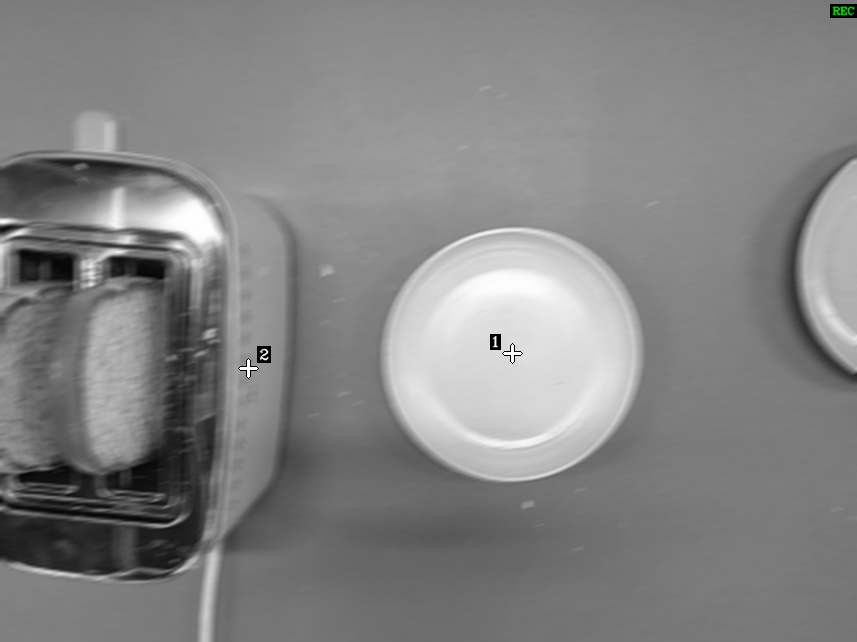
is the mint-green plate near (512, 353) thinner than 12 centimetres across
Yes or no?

No.

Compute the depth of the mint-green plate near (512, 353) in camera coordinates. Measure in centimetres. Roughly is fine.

Depth: 57 centimetres.

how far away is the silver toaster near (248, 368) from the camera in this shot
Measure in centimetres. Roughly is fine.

Roughly 45 centimetres.

